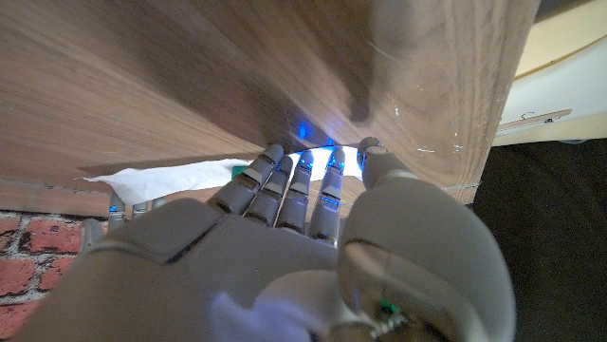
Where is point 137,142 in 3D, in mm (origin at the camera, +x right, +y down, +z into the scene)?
(-142, -27, 176)

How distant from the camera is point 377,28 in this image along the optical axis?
0.101 meters

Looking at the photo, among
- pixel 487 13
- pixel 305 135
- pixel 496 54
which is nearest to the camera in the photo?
pixel 487 13

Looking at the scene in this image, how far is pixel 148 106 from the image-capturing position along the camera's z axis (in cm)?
13.9

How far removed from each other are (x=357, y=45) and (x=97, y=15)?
0.115 meters

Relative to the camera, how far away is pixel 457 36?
0.107 m

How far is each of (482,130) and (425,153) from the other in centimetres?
5.4

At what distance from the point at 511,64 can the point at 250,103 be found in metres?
0.162

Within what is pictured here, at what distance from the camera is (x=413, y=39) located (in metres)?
0.107

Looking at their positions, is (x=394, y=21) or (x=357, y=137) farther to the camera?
(x=357, y=137)

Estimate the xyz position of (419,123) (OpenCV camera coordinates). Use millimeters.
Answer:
(96, -44, 181)

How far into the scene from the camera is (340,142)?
0.658ft

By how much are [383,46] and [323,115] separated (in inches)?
2.38

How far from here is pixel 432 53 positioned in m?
0.116

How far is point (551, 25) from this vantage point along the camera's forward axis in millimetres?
659

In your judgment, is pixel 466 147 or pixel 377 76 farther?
pixel 466 147

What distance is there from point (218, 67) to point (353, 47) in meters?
0.073

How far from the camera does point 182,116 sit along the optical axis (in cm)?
15.0

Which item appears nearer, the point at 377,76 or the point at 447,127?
the point at 377,76

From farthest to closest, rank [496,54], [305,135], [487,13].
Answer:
1. [305,135]
2. [496,54]
3. [487,13]

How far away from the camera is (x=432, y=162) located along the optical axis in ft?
0.892

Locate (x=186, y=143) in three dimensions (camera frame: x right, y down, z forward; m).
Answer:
(-0.105, -0.028, 0.183)
